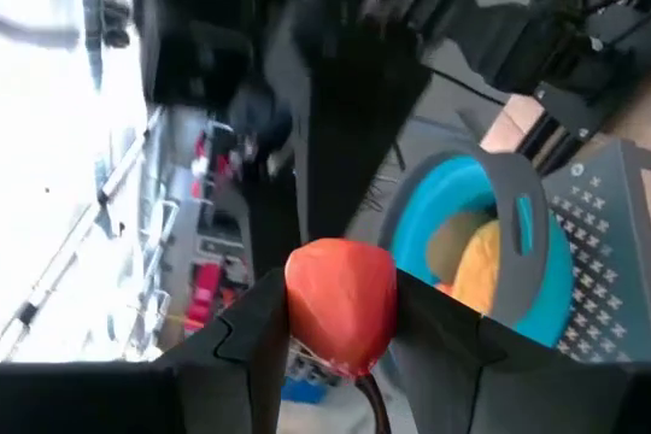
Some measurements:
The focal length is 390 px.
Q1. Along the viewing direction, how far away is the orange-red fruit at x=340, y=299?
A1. 8.3 centimeters

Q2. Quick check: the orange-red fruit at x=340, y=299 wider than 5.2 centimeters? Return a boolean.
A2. false

